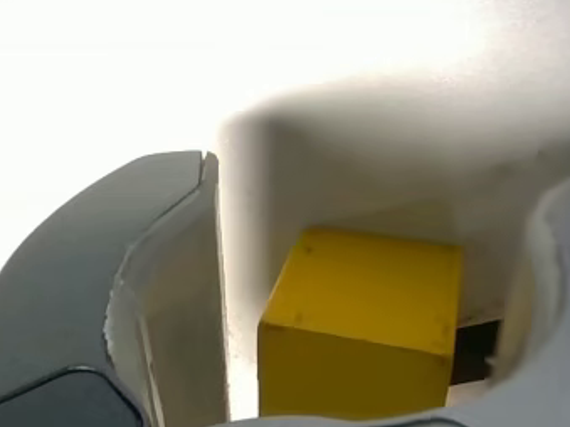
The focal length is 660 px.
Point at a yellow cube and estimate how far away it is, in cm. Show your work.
Location: (357, 321)
Endpoints: (261, 319), (454, 331)
Size in the image = sqrt((454 - 261)^2 + (331 - 319)^2) = 193 px
Physical size: about 4.0 cm
Distance from the camera = focal length * physical size / size in the image = 660 * 4.0 / 193 = 13.7 cm
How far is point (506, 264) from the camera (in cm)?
15.8
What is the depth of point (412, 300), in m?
0.144
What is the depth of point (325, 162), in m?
0.160
